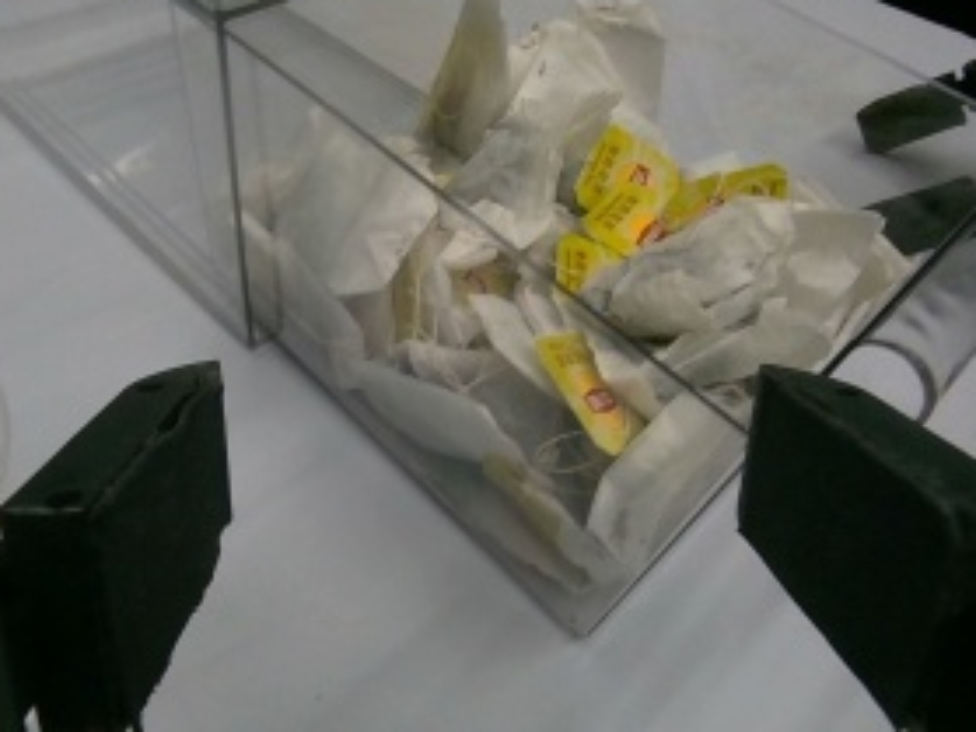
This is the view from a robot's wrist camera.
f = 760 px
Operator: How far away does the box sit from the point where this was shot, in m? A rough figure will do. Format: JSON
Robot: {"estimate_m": 0.20}
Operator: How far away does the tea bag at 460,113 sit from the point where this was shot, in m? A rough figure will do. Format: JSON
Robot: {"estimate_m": 0.24}
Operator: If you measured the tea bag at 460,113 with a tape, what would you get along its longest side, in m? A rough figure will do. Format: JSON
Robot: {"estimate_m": 0.04}
